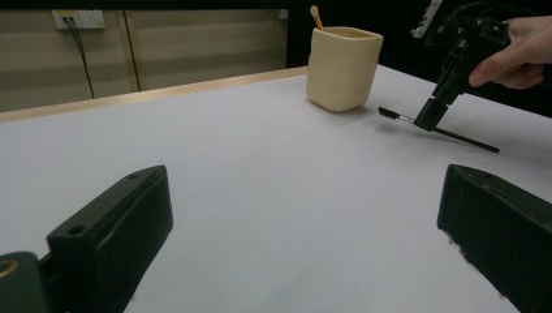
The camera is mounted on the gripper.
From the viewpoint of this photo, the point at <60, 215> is 9.0 inches away.
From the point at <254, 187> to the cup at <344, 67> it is 8.8 inches.
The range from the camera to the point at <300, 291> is 7.5 inches.
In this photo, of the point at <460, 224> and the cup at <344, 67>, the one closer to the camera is the point at <460, 224>.
